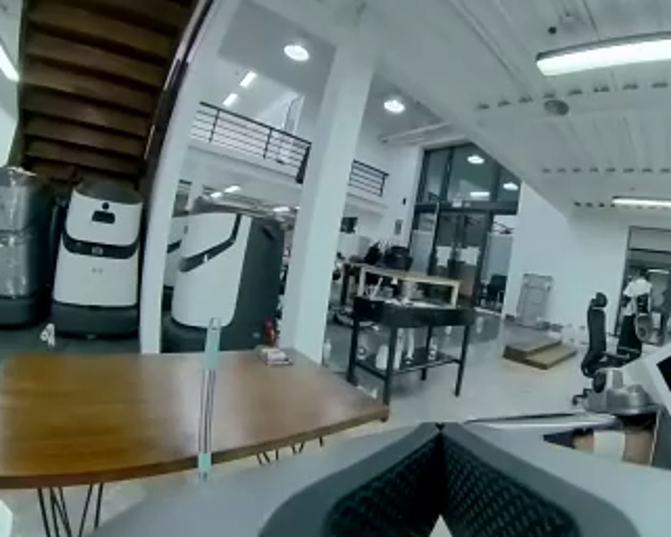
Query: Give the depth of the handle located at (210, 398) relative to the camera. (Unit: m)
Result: 0.58 m
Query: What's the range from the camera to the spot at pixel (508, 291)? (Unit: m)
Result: 4.76 m
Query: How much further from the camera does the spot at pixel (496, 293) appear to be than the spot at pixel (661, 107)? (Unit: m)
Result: 3.30 m
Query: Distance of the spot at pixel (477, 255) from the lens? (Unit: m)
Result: 4.91 m
